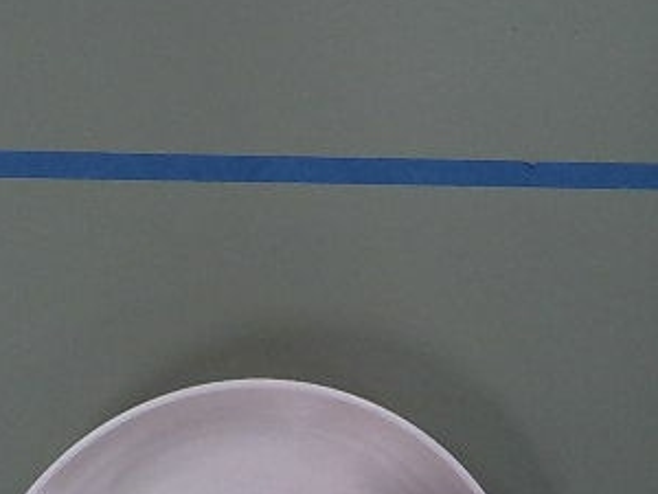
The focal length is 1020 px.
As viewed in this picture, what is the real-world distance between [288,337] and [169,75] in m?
0.107

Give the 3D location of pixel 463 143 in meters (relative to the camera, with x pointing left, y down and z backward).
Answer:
(-0.051, -0.039, -0.388)

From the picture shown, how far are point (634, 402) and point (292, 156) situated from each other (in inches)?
6.32

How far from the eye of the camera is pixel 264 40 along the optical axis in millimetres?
379

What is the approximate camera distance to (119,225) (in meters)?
0.375

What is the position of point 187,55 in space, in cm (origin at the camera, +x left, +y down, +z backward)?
(5.3, -7.1, -37.6)

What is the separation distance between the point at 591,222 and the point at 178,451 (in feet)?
0.580

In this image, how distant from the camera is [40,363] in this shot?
37.2cm

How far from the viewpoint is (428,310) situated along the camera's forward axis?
38.7 cm

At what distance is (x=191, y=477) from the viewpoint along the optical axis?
0.372 m

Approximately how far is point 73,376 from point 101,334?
1.8 centimetres

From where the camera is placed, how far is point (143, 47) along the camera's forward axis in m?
0.374

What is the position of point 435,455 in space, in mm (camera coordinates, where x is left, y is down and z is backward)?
(-37, 72, -360)

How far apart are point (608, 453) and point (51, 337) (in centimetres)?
21.4

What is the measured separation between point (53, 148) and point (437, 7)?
154 mm

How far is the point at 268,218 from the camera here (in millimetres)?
380

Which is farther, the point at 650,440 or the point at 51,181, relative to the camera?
the point at 650,440

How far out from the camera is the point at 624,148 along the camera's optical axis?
39.4 cm

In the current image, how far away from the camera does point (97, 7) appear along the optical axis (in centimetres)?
37.2
